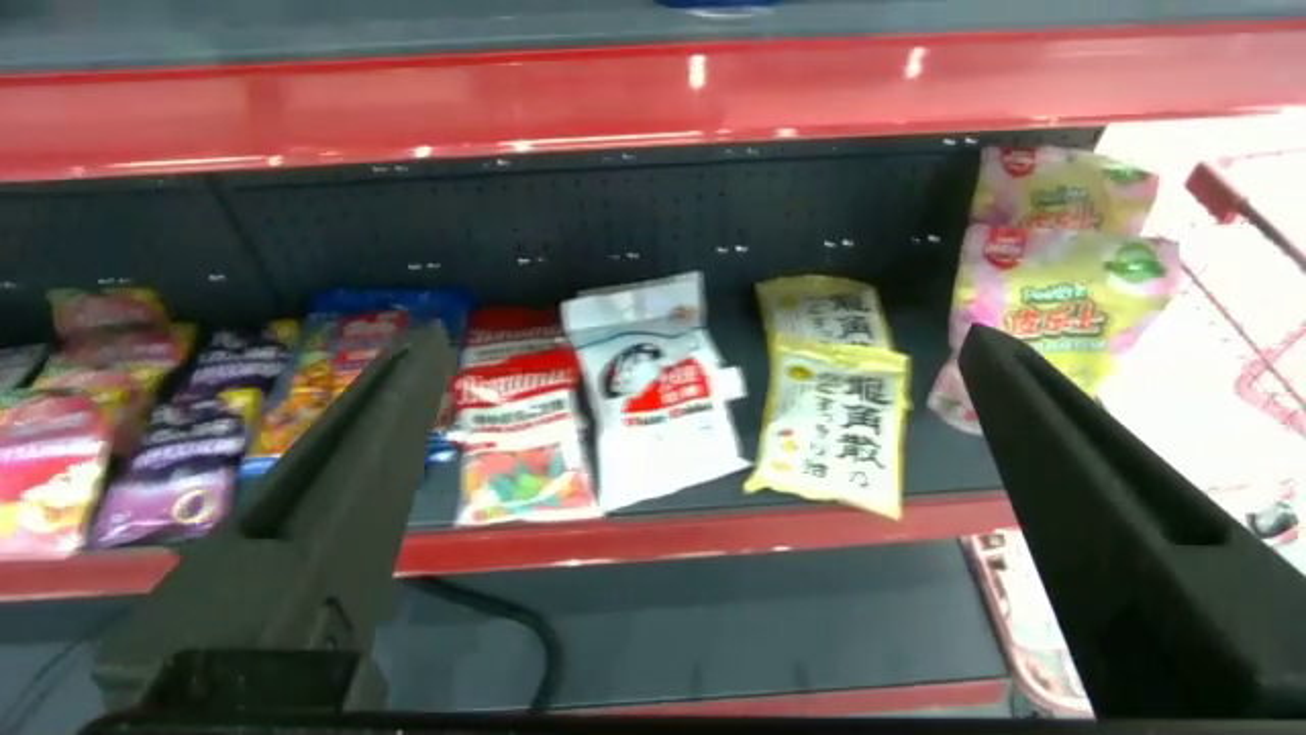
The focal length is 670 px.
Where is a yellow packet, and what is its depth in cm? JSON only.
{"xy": [829, 388], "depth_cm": 66.0}
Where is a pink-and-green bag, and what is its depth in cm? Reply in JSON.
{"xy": [1051, 266], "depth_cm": 55.8}
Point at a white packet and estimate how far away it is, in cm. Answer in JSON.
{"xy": [654, 388], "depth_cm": 63.8}
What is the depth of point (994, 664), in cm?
89.5
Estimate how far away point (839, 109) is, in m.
0.290
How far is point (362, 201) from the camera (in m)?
0.674
